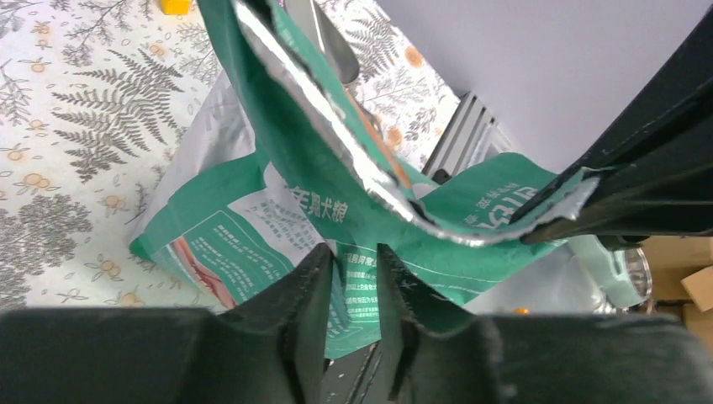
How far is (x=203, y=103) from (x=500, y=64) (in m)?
0.515

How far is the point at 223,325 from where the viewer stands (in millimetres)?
40

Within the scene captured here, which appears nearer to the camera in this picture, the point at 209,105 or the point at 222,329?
the point at 222,329

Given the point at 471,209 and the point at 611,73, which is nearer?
the point at 471,209

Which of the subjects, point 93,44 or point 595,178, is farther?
point 93,44

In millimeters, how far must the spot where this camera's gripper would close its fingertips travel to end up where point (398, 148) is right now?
439

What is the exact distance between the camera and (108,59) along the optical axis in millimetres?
371

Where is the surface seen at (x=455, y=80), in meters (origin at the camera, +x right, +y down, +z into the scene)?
(0.187, -0.242, 0.696)

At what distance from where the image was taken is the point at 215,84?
42.3 cm

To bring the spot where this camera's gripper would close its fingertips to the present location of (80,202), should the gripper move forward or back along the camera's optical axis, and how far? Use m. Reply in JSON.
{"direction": "forward", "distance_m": 0.179}

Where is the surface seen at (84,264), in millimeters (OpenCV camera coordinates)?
(-244, 52, 319)

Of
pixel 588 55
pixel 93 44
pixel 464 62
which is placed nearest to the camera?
pixel 93 44

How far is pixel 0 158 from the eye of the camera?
12.03 inches

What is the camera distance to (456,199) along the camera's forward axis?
20.0 cm

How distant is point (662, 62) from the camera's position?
543 mm

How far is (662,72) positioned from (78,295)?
41.7 cm

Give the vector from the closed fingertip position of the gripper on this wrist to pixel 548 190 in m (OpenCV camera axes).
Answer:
(0.083, -0.025, 0.003)

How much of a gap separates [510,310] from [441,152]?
29.4 centimetres

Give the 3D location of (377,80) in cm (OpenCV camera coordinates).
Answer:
(3.0, -20.2, 58.1)

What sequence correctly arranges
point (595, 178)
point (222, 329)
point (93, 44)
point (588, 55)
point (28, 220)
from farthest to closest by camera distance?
point (588, 55), point (93, 44), point (28, 220), point (595, 178), point (222, 329)

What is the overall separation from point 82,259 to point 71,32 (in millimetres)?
229

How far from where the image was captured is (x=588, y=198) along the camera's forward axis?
14.0 centimetres

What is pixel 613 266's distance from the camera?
0.754 metres

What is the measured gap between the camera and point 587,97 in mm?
627

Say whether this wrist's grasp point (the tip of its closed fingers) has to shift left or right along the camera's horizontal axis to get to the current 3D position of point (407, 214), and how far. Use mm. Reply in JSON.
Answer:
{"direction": "right", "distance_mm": 21}

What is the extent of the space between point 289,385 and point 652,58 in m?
0.709

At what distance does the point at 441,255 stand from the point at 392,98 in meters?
0.468
